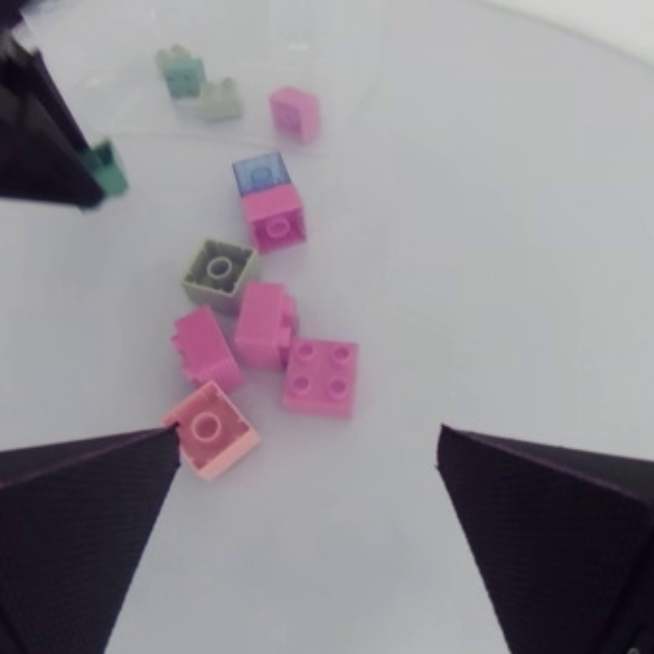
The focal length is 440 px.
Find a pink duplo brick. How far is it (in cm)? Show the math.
Pixel: (209, 365)
Edge pixels: (186, 317), (220, 386)
Size in the image = sqrt((220 - 186)**2 + (386 - 317)**2) = 77 px
True size ~ 3.6 cm
Depth = focal length * true size / size in the image = 440 * 3.6 / 77 = 20.6 cm
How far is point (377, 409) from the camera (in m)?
0.204
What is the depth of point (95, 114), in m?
0.356
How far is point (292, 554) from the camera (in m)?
0.174
